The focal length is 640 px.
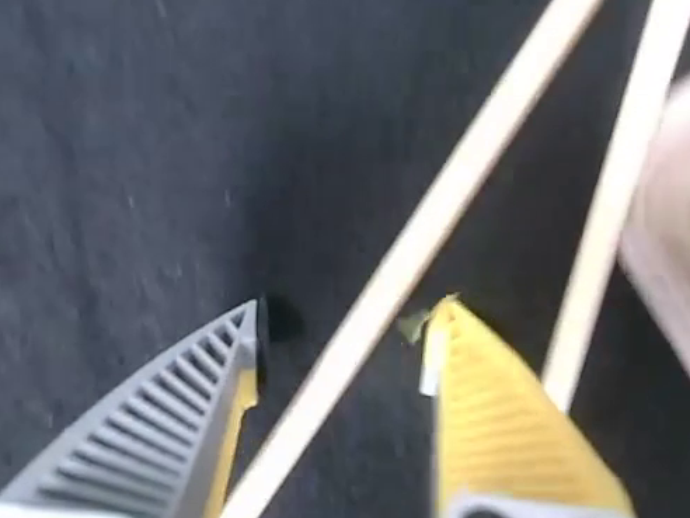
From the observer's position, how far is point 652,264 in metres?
0.119

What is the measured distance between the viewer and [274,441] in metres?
0.133

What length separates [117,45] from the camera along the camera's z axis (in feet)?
0.347

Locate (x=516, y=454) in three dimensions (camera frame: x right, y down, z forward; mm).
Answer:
(24, 27, 92)

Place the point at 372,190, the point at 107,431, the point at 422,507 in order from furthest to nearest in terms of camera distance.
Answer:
the point at 422,507
the point at 372,190
the point at 107,431

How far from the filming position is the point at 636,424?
133 mm

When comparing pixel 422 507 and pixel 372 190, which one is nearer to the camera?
pixel 372 190

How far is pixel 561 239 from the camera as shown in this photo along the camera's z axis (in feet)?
0.390

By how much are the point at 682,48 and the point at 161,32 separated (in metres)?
0.086

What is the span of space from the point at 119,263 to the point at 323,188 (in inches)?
1.64

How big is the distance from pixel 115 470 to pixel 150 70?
0.213ft

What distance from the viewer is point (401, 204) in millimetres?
116

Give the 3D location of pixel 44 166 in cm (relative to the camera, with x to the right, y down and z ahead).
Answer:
(-5.5, -1.7, 11.3)

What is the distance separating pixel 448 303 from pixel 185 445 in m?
0.056

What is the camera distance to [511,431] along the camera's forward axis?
97 mm

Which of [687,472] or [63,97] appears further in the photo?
[687,472]

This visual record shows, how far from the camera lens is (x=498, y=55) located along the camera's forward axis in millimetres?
108

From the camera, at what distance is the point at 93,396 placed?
0.424ft

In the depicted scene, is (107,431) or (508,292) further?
(508,292)

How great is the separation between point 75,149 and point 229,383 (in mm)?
51

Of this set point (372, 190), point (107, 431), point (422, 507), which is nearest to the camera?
point (107, 431)

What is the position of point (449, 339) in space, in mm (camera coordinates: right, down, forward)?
(19, 14, 117)

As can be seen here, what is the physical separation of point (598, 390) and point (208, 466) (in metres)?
0.078
